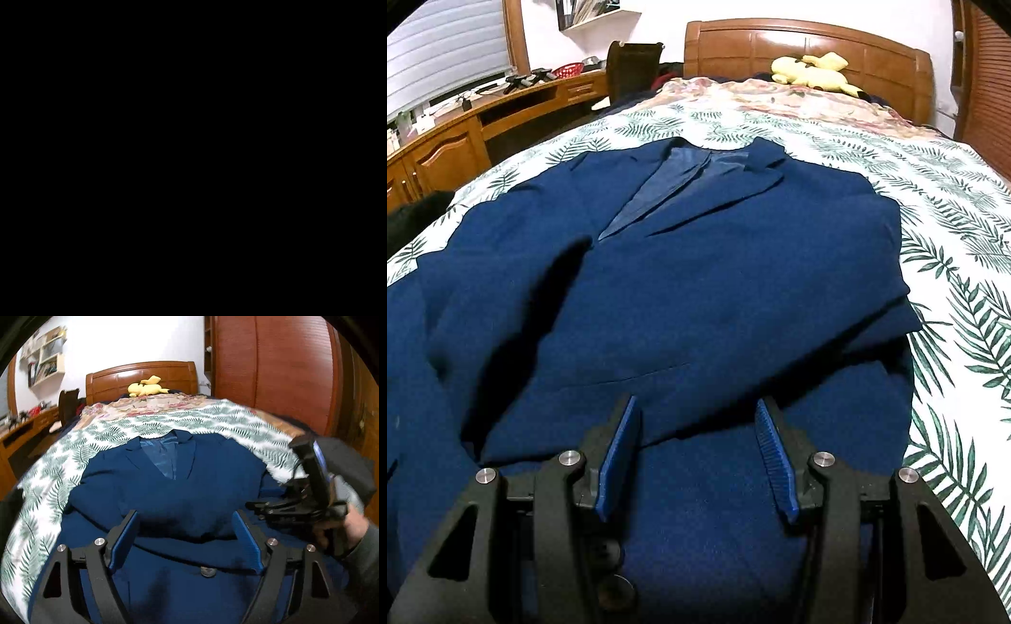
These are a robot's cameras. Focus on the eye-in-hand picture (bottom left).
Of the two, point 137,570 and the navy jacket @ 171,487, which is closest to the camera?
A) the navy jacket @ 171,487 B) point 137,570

B)

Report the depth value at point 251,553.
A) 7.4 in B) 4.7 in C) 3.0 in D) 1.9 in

C)

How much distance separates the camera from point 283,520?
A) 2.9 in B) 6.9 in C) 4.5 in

B)

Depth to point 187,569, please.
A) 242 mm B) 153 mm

B)

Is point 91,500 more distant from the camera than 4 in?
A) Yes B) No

A)

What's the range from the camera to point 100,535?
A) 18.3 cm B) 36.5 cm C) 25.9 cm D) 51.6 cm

A)

